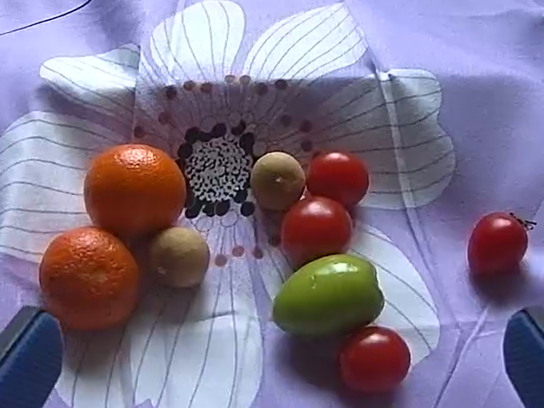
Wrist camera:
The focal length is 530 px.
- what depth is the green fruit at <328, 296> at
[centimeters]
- 19.9cm
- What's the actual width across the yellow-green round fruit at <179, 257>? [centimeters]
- 2.5cm
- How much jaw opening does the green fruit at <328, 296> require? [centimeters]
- 3.0cm
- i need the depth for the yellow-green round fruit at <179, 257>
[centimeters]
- 21.5cm
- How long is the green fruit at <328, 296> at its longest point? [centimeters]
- 4.3cm
